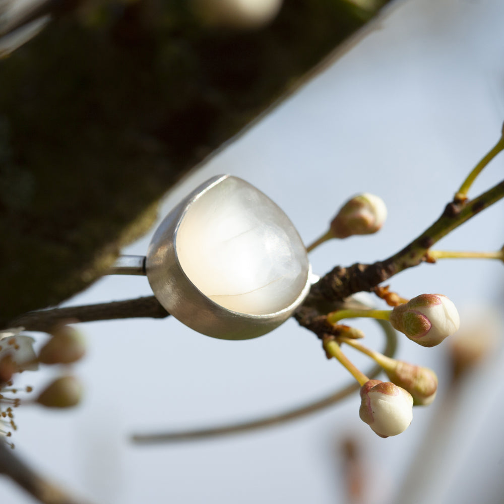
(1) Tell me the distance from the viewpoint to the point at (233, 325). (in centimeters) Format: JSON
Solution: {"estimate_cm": 6.7}
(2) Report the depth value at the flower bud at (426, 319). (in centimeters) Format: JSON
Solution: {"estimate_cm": 6.6}
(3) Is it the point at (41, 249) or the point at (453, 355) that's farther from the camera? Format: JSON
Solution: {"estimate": "point at (453, 355)"}
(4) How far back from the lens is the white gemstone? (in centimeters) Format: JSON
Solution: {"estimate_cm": 7.2}
